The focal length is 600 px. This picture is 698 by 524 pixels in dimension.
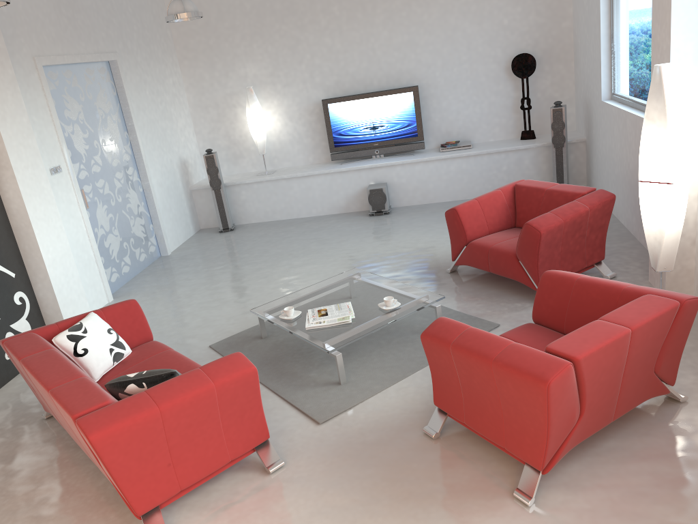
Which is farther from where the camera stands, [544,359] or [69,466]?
[69,466]

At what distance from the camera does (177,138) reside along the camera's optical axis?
858cm

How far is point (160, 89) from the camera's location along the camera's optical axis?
8.21 meters

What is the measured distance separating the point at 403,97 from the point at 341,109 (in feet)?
2.92

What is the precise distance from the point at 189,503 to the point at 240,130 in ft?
22.0

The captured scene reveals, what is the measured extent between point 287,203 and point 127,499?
6.10m

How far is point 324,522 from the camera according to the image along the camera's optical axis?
117 inches

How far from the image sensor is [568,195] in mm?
5214

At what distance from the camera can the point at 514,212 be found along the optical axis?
18.8 feet

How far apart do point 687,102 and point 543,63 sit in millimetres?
4315

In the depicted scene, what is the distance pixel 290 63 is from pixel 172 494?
6.81 meters

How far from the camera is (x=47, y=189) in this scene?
17.9ft

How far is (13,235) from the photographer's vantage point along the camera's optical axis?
527cm

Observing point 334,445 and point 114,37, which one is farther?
point 114,37

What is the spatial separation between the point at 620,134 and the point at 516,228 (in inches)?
63.7

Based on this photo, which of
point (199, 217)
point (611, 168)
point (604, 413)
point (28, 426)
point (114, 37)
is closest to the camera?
point (604, 413)

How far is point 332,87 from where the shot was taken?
341 inches

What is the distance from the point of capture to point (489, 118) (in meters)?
8.49

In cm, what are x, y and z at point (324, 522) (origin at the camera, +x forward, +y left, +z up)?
(299, 12, -128)

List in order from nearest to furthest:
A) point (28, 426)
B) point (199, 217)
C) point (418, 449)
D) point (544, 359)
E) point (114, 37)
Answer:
point (544, 359) → point (418, 449) → point (28, 426) → point (114, 37) → point (199, 217)

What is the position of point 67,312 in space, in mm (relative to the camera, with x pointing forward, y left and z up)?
(5573, 2592, -468)

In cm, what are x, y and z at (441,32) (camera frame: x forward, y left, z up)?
(819, -125, 311)

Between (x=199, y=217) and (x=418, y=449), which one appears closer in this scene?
(x=418, y=449)
